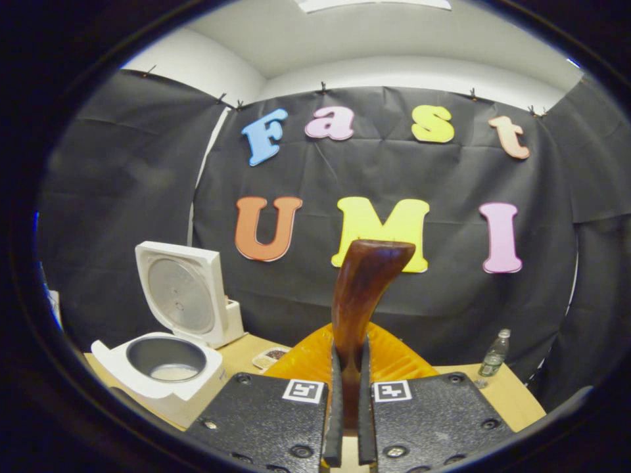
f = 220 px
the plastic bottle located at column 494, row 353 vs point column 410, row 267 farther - Point column 410, row 267
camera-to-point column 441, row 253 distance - 63.6 cm
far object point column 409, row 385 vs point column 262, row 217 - Point column 262, row 217
